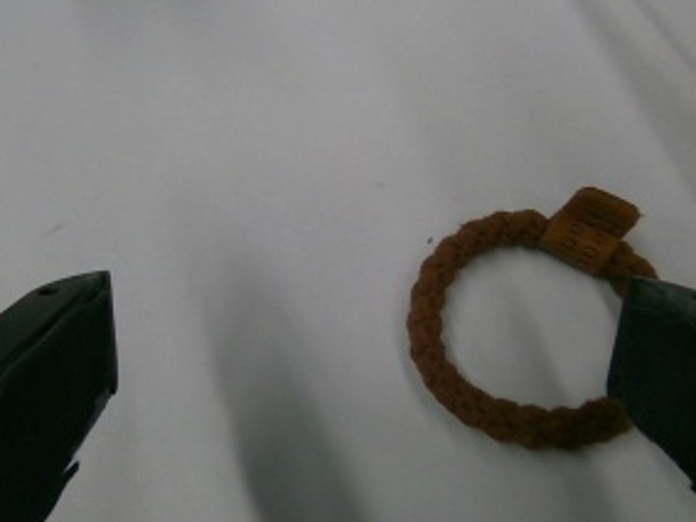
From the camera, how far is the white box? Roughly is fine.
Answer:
There isn't a white box in this view.
Point column 274, row 501 and the little tan tag @ column 589, row 227: distance? Roughly is fine.
Answer:
Roughly 9 centimetres.
I'd like the distance from the camera to point column 23, row 235. Roughly is fine.
Answer:
Roughly 14 centimetres.
